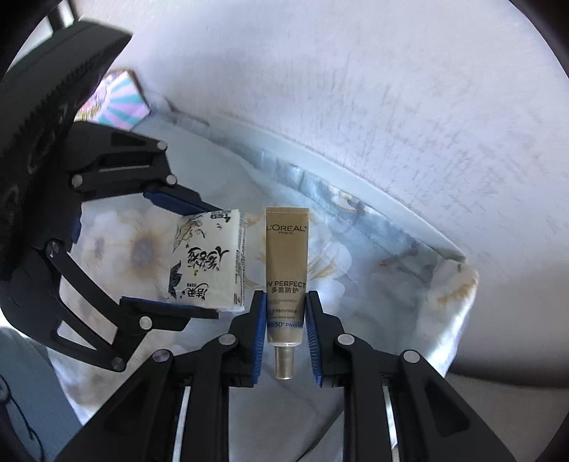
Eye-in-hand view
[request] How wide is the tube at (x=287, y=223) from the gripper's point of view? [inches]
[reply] 0.8 inches
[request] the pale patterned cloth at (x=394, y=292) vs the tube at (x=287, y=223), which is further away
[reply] the pale patterned cloth
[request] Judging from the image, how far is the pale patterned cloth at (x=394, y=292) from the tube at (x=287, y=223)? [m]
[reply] 0.113 metres
